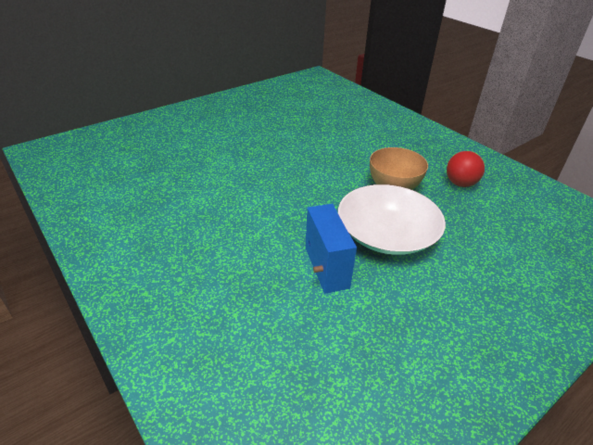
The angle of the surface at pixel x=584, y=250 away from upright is 90°.
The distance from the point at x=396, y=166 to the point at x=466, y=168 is 5 inches.
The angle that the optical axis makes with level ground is 40°.
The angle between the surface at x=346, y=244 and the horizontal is 2°.
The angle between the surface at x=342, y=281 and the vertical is 0°.
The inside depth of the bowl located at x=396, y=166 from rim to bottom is 2 inches.
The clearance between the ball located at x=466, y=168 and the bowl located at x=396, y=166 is 2 inches.
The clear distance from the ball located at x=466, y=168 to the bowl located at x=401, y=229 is 4 inches.
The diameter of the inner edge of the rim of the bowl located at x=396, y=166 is 4 inches.
